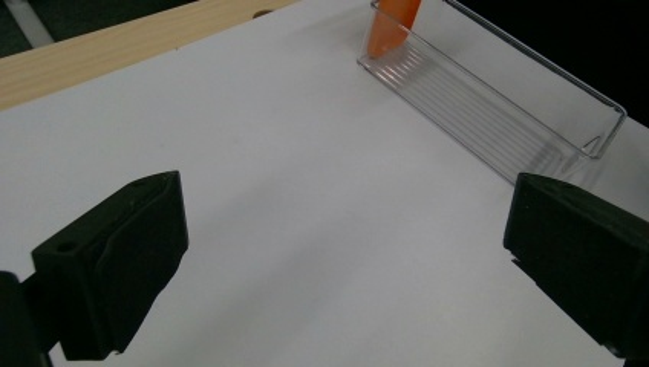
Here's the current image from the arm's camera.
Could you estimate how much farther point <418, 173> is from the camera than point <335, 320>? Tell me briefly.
It's 8.6 cm deeper.

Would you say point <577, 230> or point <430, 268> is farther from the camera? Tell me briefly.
Point <430, 268> is further away.

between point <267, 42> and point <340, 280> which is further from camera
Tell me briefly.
Point <267, 42> lies farther out.

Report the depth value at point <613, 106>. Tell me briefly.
It's about 32.2 cm away.

